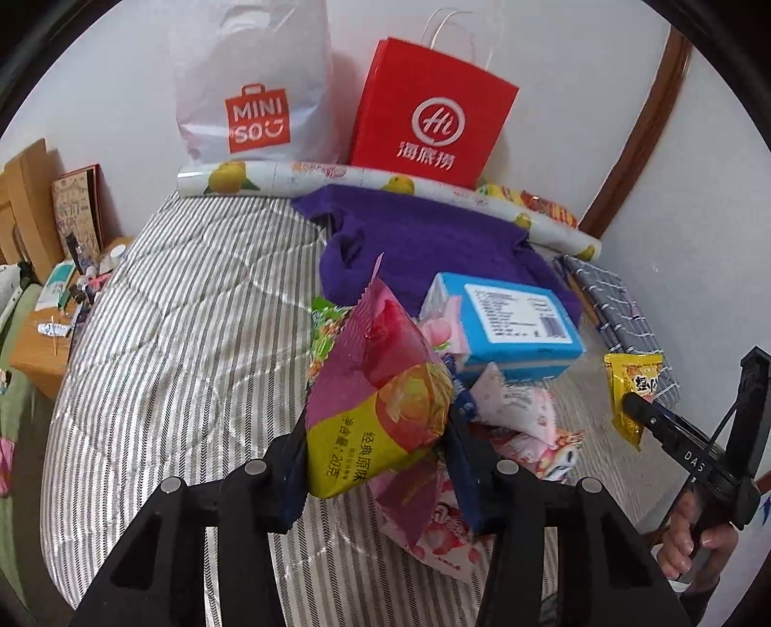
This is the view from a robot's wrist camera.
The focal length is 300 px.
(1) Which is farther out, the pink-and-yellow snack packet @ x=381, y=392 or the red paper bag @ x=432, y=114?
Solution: The red paper bag.
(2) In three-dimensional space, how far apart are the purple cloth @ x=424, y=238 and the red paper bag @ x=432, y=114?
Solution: About 20.7 cm.
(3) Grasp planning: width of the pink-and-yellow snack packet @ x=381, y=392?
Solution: About 4.5 cm.
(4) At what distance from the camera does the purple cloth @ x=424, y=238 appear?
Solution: About 39.5 cm.
